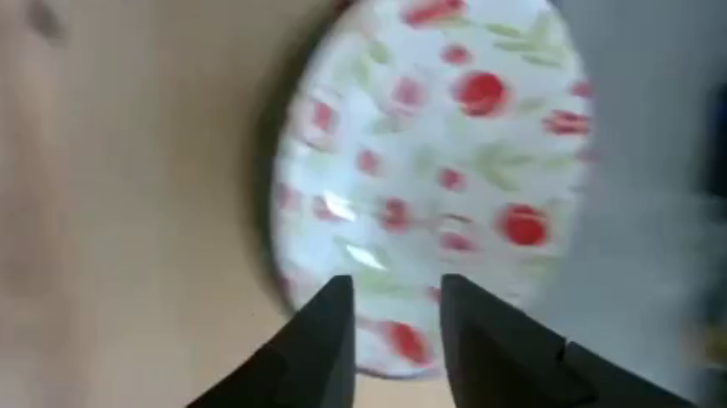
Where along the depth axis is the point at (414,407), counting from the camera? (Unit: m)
0.426
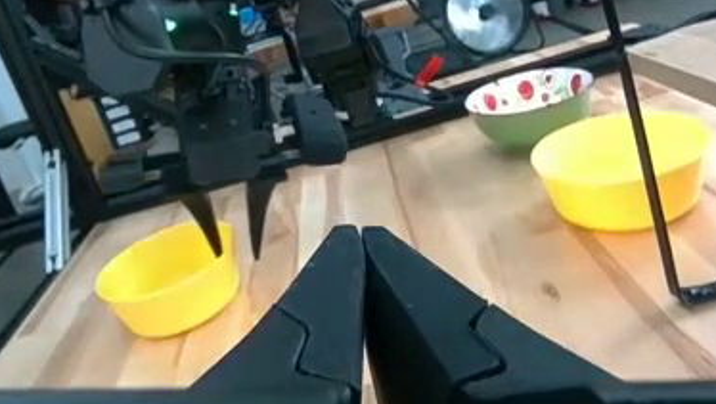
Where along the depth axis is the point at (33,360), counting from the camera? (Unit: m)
0.508
